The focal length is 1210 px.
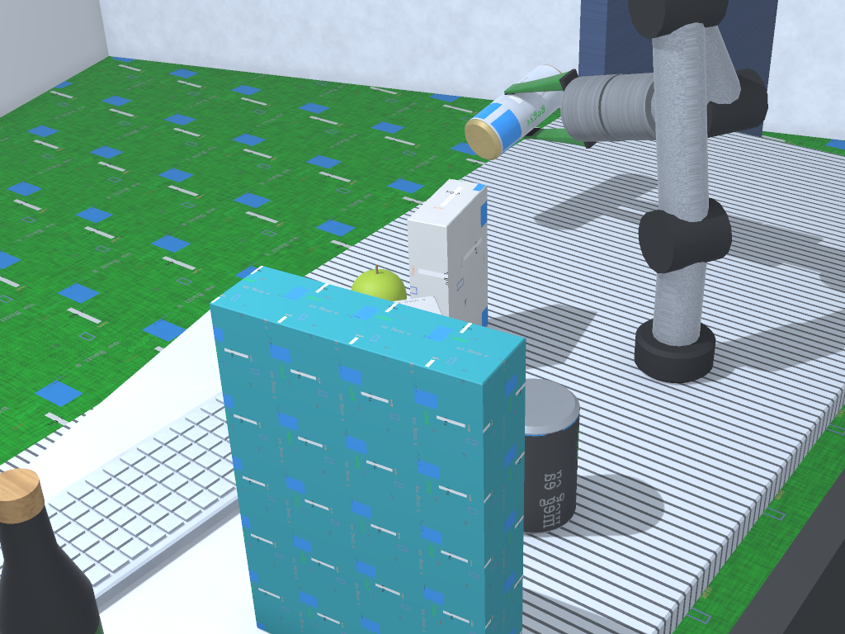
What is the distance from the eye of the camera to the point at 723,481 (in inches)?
41.11

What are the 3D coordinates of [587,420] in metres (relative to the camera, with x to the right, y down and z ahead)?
(0.153, 0.097, 1.126)

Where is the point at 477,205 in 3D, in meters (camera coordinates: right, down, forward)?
(0.053, -0.107, 1.157)

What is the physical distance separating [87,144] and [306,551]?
128.67 inches

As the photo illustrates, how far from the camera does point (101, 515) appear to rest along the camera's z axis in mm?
1011

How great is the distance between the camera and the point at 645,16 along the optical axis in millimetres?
1042

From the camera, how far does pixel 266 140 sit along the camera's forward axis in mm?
3842

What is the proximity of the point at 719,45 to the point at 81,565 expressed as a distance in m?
0.70

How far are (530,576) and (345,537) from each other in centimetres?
20.8

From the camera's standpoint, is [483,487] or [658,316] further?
[658,316]

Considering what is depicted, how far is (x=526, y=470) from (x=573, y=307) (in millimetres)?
375

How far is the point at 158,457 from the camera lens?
1071mm

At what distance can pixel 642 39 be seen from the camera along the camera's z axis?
2.26 meters

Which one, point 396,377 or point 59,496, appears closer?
point 396,377

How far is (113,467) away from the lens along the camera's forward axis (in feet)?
3.48

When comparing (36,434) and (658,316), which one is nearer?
(658,316)

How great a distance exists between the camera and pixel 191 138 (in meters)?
3.88

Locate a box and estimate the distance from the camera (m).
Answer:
[451,251], 1.121 m
